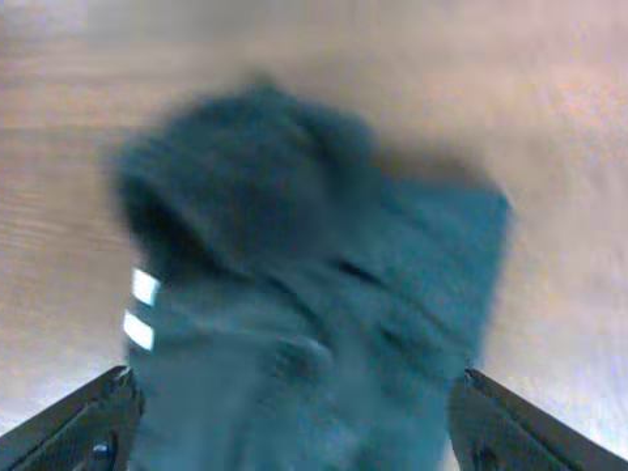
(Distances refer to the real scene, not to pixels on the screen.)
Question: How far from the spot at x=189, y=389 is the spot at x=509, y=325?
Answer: Around 16.3 centimeters.

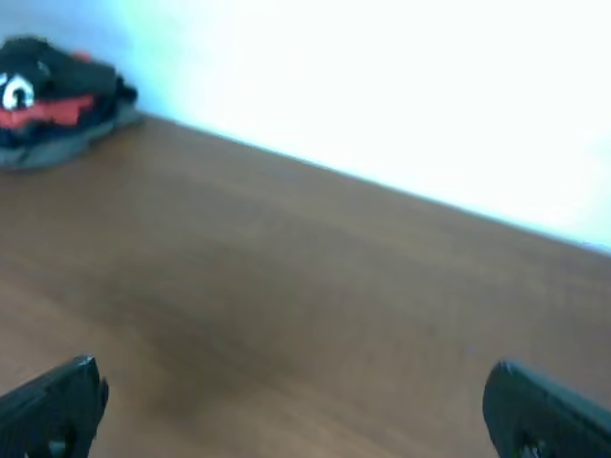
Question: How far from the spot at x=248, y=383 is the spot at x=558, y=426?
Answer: Around 34.7 centimeters.

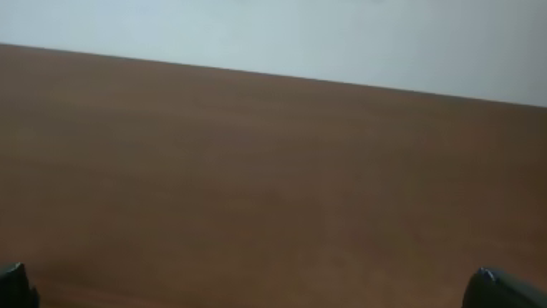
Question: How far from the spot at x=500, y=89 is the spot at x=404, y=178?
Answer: Around 26.2 centimeters.

